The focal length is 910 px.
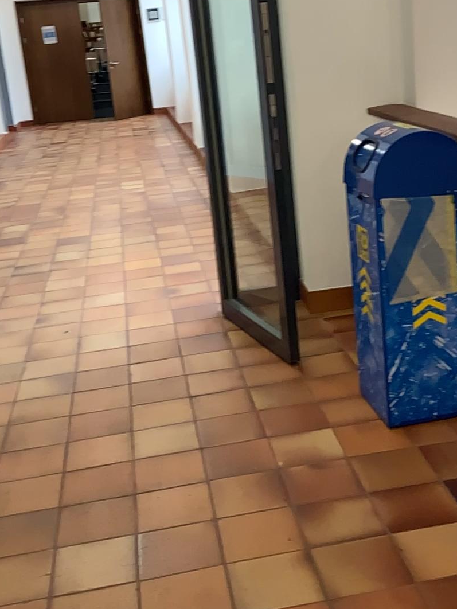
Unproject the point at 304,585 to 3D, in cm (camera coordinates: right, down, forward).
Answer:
(21, 77, 254)

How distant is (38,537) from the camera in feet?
9.62

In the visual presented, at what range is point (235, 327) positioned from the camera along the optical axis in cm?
458

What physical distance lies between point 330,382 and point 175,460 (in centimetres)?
84

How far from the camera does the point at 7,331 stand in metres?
4.94

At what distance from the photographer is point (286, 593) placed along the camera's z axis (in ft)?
8.24

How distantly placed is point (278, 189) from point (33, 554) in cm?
188

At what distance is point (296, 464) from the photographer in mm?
3206

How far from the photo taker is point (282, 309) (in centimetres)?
458

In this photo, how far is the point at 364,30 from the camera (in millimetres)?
4402

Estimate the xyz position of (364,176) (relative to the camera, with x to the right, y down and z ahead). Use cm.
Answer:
(49, -46, 324)

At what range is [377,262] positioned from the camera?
10.9 ft

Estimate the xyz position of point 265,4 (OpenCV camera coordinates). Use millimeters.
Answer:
(152, -1231, 3697)

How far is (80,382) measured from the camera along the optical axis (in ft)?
13.6
